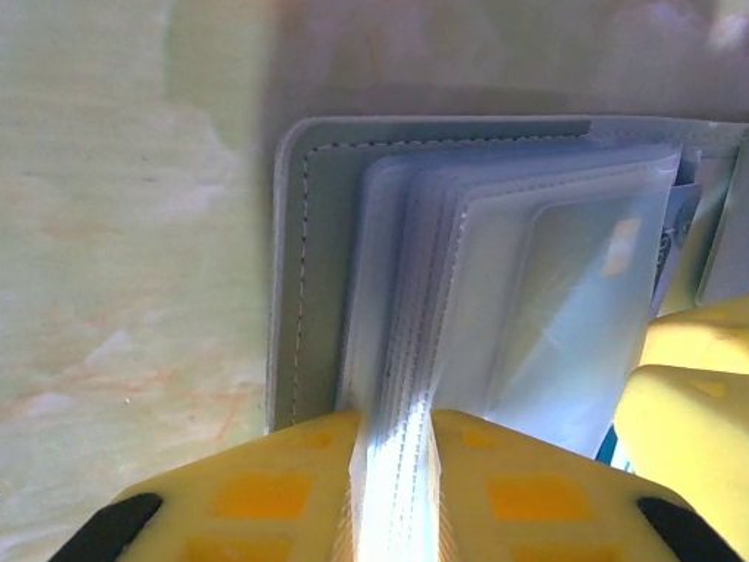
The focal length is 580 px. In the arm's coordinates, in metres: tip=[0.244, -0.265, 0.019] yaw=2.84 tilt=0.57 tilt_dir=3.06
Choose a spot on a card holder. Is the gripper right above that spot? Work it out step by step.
Card holder: at (306, 266)
Going straight down, the gripper lands at: (395, 402)
Gap right in the image ≈ -0.012 m
Gap up in the image ≈ 0.027 m
Image right, in the arm's axes = (cos(yaw), sin(yaw)) = (cos(2.84), sin(2.84)) = (-0.955, 0.297)
Image up, in the arm's axes = (-sin(yaw), cos(yaw)) = (-0.297, -0.955)
Move = gap right · image right + gap up · image up = -0.012 · (-0.955, 0.297) + 0.027 · (-0.297, -0.955) = (0.003, -0.029) m
New position = tip + move = (0.244, -0.265) + (0.003, -0.029) = (0.247, -0.294) m
Length of the move = √(0.003² + (-0.029)²) = 0.029 m
Lined up (within 0.02 m)? 0.029 ≥ 0.02, so no
